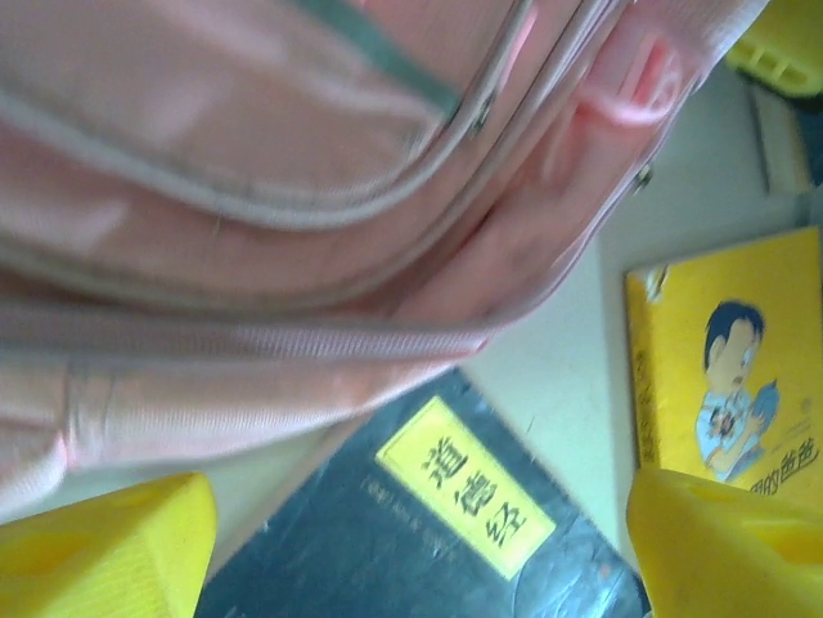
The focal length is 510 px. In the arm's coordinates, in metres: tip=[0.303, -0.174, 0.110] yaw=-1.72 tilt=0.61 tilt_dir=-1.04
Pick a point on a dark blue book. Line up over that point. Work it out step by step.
Dark blue book: at (450, 542)
Where the gripper would land: (298, 396)
Error right in the image ≈ 0.060 m
Error up in the image ≈ -0.067 m
Image right, in the arm's axes = (cos(yaw), sin(yaw)) = (cos(-1.72), sin(-1.72)) = (-0.149, -0.989)
Image up, in the arm's axes = (-sin(yaw), cos(yaw)) = (0.989, -0.149)
Move = error right * image right + error up * image up = 0.060 * (-0.149, -0.989) + (-0.067) * (0.989, -0.149) = (-0.075, -0.049) m
Goal = tip + move = (0.303, -0.174) + (-0.075, -0.049) = (0.228, -0.223) m
Length of the move = sqrt((-0.075)^2 + (-0.049)^2) = 0.090 m
Lined up to begin with (within 0.02 m)? 0.090 >= 0.02, so no
